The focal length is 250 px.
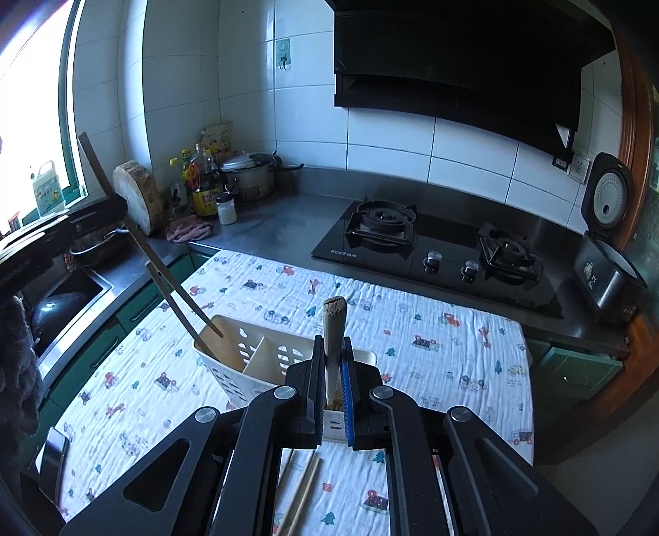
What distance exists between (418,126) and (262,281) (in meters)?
0.759

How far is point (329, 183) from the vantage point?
100.4 cm

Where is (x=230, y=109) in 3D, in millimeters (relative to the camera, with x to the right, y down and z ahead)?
(-470, -821, 945)

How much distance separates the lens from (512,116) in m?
0.543

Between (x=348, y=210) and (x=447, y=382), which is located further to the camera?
(x=348, y=210)

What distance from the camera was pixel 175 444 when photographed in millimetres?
46

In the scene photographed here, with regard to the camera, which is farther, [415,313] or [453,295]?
[453,295]

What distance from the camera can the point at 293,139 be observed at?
958 mm

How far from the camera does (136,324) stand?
24.29 inches

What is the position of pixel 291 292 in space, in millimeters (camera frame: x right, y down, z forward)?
(-79, 25, 537)

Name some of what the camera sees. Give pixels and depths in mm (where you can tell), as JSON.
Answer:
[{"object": "sink", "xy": [69, 296]}, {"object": "rice cooker", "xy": [609, 268]}, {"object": "gas hob", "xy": [436, 252]}, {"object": "white patterned cloth", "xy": [412, 329], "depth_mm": 453}, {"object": "pale wooden chopstick", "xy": [333, 329]}, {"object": "utensil holder", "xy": [255, 362], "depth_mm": 267}]

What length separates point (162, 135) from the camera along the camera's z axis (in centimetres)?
73.4

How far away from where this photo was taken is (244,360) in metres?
0.332

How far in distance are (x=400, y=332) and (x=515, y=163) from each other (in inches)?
31.51

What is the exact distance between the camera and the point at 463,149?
73.8 centimetres

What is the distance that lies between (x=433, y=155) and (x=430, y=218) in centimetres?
24.6

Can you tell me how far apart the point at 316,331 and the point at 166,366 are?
29.1cm

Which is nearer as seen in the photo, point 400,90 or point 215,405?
point 215,405
